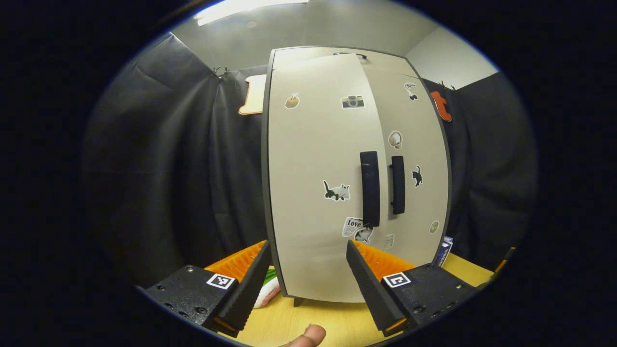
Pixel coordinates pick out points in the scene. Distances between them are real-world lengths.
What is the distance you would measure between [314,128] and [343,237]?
0.244m

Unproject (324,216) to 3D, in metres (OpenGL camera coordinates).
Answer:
(0.030, -0.084, -0.276)

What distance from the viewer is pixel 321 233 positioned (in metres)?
0.275

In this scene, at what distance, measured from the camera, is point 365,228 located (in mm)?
268

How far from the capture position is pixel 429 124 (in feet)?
1.077

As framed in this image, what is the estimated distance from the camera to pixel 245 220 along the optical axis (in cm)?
72.0

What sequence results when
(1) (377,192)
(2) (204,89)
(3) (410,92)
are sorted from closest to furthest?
(1) (377,192), (3) (410,92), (2) (204,89)

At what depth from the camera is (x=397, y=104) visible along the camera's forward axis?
0.330 m

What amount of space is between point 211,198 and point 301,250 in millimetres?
578

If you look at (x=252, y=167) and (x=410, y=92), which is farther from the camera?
(x=252, y=167)

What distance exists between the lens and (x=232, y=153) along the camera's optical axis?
71.2 centimetres

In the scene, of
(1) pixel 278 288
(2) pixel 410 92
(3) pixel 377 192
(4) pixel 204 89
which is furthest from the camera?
(4) pixel 204 89

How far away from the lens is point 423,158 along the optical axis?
331 mm

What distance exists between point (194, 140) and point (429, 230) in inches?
38.38

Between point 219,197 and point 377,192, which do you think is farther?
point 219,197

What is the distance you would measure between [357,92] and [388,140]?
6.02 inches

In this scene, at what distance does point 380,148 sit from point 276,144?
0.198 meters

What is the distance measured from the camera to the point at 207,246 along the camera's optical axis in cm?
50.0

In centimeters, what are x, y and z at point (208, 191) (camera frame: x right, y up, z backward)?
(-47.1, -8.1, -61.8)

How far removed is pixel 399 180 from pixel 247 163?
663 mm

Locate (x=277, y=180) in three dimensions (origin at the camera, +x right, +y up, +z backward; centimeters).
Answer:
(-5.7, -0.9, -28.4)

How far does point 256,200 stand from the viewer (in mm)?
733

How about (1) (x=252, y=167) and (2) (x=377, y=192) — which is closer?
(2) (x=377, y=192)
